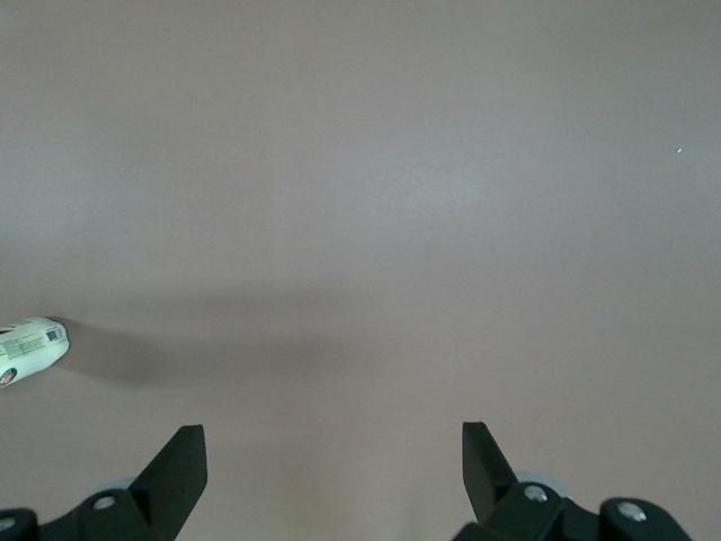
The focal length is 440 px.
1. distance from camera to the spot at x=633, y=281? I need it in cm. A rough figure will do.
around 64 cm
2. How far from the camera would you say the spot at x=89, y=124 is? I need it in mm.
around 614 mm
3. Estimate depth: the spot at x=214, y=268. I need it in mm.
around 636 mm
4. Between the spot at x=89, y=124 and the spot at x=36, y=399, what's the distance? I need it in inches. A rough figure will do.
around 16 in
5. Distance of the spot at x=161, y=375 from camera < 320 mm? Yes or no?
no
